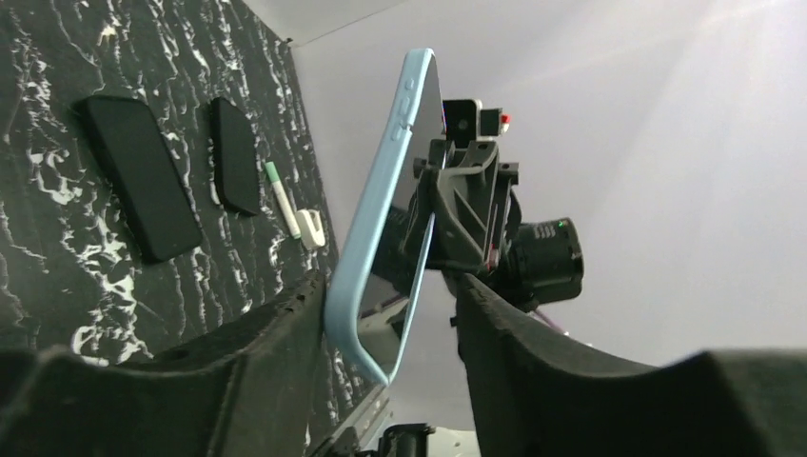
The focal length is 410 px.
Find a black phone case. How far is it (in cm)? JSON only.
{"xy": [127, 142], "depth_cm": 36.0}
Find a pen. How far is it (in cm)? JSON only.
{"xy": [276, 181], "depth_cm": 61.8}
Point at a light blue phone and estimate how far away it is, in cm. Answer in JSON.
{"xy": [374, 290], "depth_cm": 14.9}
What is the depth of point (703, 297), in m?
0.69
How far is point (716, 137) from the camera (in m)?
0.69
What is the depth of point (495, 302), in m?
0.11
